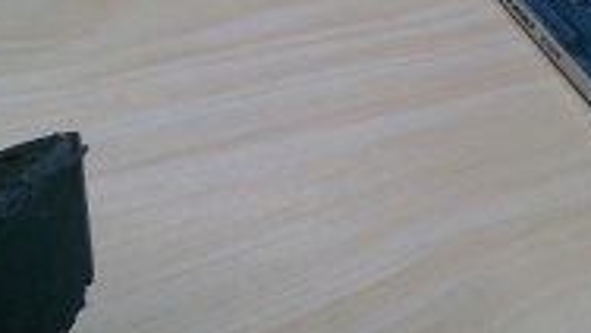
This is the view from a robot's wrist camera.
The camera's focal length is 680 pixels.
<question>I need the actual distance from the spot at pixel column 58, row 284 to the spot at pixel column 246, row 256, not the on-screen one. [mm]</question>
<answer>Somewhere around 77 millimeters.</answer>
<question>I need the actual distance from the spot at pixel column 256, row 133 to the spot at pixel column 67, row 186, not the on-screen one. [mm]</question>
<answer>Somewhere around 100 millimeters.</answer>
<question>I need the actual distance from the spot at pixel column 447, row 67 to the spot at pixel column 583, row 51, not the on-screen one. [mm]</question>
<answer>Somewhere around 68 millimeters.</answer>
<question>How much distance separates the camera from the spot at pixel column 438, row 86 (mm)?</question>
<answer>That's 225 millimeters.</answer>
